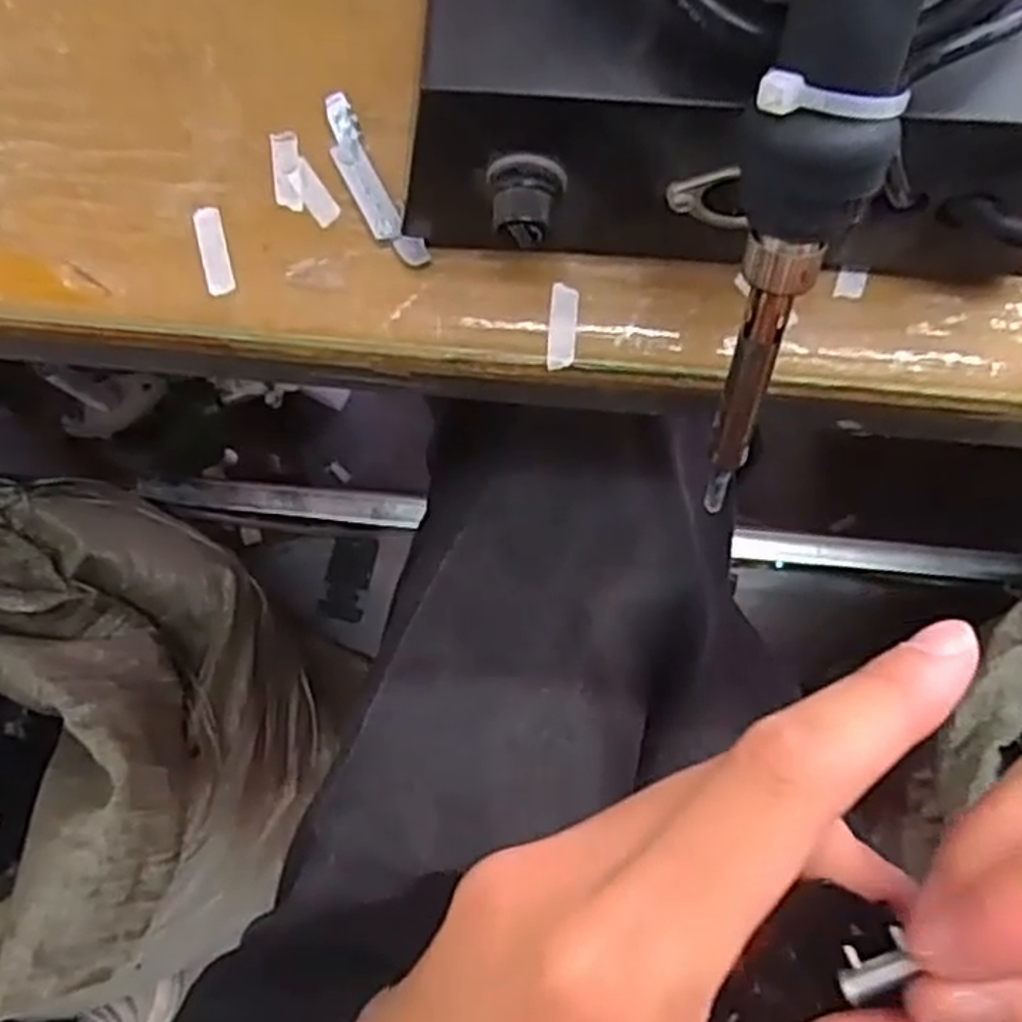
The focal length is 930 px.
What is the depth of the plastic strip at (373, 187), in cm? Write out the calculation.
Endpoints: (324, 100), (414, 268)
True size ≈ 4.3 cm
Size in pixels = sqrt((414 - 324)^2 + (268 - 100)^2) = 191 px
Distance from the camera = focal length * true size / size in pixels = 930 * 4.3 / 191 = 20.9 cm
